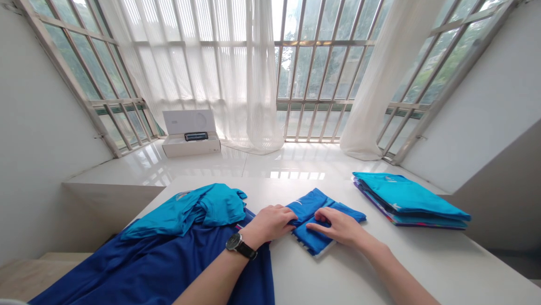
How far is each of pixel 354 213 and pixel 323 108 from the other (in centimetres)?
95.2

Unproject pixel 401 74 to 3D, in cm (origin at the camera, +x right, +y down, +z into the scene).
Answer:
(69.5, -55.2, 82.7)

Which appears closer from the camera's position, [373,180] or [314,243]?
[314,243]

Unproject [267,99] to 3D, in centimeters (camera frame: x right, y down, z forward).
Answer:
(-2.7, -48.6, 98.6)

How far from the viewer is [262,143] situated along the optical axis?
109.7cm

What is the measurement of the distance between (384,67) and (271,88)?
2.062 ft

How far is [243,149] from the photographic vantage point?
103.8 centimetres

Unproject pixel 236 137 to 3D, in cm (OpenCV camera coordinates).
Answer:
(-27.1, -15.7, 112.5)

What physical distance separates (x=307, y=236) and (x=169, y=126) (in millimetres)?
1162

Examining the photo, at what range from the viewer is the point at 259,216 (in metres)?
0.367

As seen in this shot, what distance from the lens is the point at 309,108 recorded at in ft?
3.633

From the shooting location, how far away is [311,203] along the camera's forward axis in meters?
0.490

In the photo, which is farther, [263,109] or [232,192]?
[263,109]

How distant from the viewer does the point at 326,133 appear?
1.238m

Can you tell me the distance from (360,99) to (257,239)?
1.111m

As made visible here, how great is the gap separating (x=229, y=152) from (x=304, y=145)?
695 millimetres

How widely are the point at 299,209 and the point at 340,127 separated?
101.9 centimetres

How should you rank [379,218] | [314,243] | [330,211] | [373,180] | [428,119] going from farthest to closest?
1. [428,119]
2. [373,180]
3. [379,218]
4. [330,211]
5. [314,243]

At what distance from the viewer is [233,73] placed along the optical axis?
87.4 centimetres

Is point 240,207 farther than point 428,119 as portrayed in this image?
No

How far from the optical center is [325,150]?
4.287ft

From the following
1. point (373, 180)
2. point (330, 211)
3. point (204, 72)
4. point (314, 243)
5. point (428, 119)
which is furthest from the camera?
point (204, 72)

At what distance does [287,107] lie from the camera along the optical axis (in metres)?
1.075
